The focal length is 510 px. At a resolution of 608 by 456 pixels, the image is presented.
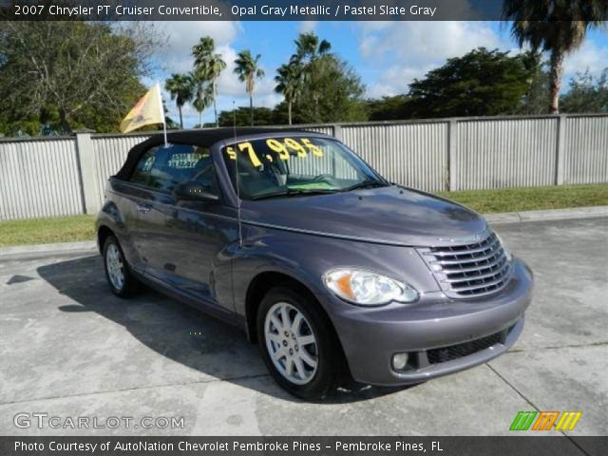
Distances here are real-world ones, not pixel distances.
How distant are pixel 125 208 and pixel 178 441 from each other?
9.39ft

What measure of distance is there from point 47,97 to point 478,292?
1970 centimetres

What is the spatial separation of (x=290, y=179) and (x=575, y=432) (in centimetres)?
244

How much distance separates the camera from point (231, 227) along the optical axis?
3.54m

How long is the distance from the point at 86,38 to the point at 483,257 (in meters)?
18.8

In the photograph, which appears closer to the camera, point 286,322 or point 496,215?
point 286,322

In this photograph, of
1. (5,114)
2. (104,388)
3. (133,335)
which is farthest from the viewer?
(5,114)

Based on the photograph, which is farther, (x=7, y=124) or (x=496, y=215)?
(x=7, y=124)

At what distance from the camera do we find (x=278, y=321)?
3.20 m

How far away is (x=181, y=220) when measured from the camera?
160 inches

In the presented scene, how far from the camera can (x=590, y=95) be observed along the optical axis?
45.3 m

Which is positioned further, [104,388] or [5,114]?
[5,114]

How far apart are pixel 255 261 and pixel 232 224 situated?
0.42m

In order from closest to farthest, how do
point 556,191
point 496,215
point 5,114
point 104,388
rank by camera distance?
point 104,388
point 496,215
point 556,191
point 5,114

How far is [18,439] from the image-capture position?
288 cm

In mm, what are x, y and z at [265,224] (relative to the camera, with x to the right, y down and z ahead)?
(-250, -22, 3332)

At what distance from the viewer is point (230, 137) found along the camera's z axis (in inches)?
160

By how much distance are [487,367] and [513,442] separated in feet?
2.84

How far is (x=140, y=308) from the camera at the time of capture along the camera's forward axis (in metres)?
5.09

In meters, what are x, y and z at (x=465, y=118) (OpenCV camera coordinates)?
(4.47, -3.03, 14.16)

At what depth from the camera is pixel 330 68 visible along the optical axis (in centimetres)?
5034

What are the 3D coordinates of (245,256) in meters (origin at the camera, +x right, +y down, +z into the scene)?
(-0.38, 0.19, 3.34)

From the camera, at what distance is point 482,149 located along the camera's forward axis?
1410cm
